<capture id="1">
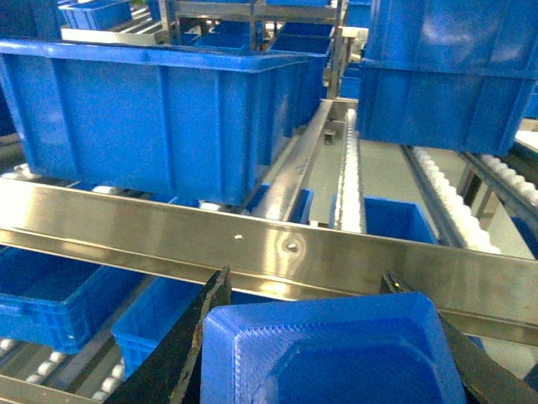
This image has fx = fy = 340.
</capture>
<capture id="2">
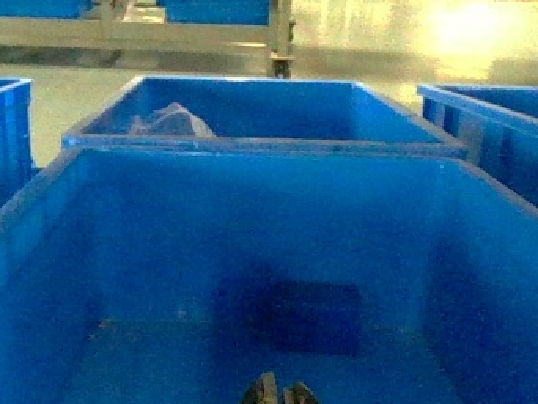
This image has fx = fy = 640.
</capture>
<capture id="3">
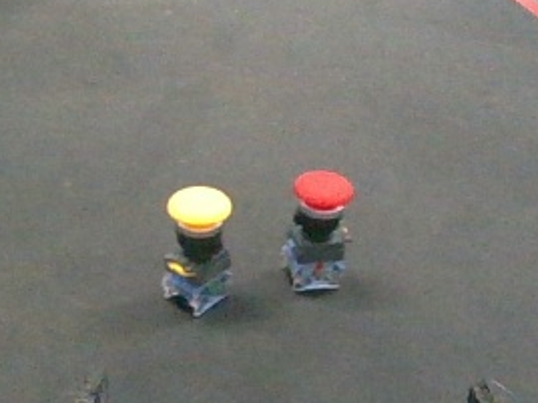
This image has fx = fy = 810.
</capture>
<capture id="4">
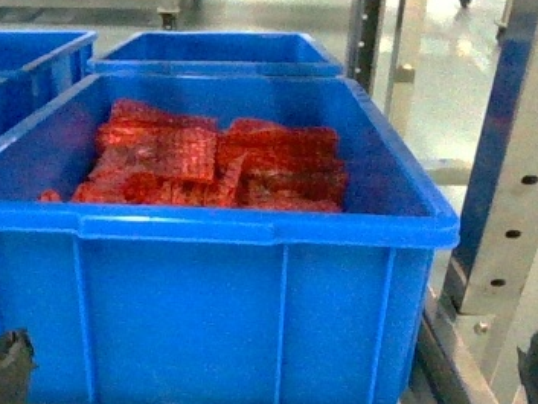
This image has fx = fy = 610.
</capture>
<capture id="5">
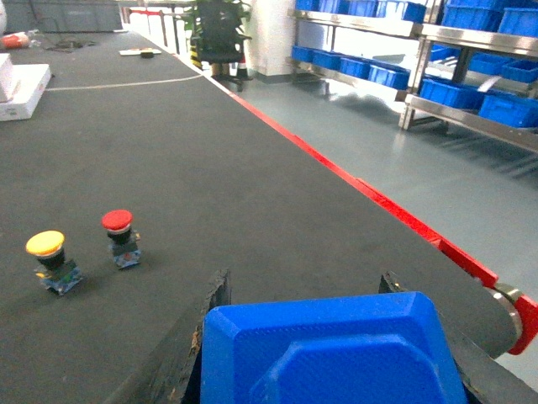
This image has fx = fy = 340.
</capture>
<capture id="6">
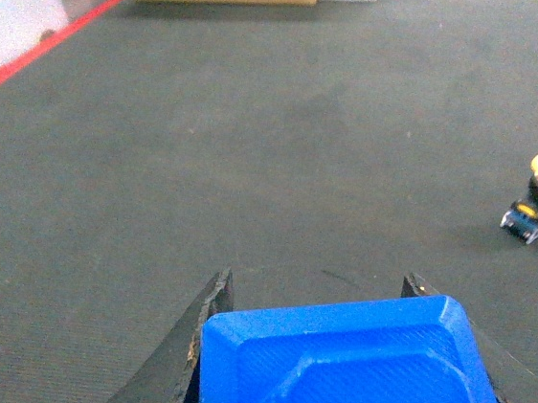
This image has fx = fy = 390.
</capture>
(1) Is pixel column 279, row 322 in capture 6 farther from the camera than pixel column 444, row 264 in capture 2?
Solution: No.
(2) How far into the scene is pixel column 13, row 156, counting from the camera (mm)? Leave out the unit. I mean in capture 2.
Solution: 882
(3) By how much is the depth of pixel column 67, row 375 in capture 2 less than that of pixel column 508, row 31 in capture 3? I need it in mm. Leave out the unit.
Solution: 616
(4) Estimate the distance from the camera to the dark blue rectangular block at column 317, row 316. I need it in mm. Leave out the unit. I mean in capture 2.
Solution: 500
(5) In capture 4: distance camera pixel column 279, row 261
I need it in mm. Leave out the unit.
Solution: 390
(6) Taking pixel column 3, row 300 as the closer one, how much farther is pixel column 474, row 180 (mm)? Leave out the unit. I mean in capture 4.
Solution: 120
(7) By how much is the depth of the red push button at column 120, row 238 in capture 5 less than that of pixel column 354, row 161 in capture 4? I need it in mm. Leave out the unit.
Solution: 240
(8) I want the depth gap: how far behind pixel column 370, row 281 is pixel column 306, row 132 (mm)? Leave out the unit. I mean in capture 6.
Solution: 179
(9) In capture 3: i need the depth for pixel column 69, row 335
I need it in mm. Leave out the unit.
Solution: 496
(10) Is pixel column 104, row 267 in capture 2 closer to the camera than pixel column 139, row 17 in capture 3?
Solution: Yes.
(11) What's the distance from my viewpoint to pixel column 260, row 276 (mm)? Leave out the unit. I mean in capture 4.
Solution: 395
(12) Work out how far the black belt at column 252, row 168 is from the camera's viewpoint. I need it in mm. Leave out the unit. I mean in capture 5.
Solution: 752
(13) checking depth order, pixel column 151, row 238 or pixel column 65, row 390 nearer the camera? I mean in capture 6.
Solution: pixel column 65, row 390
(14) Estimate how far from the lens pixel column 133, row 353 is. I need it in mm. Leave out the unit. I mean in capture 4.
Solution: 422
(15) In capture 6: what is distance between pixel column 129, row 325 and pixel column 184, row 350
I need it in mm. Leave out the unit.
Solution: 264
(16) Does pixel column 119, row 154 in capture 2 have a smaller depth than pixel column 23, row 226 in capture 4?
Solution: No.
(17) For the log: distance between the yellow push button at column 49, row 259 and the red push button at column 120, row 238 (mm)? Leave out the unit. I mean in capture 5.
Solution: 81
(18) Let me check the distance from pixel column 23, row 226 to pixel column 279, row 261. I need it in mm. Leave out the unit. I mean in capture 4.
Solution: 163
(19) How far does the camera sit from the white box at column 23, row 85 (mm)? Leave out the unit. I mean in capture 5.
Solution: 1073
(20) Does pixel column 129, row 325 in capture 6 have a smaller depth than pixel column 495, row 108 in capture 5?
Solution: Yes.
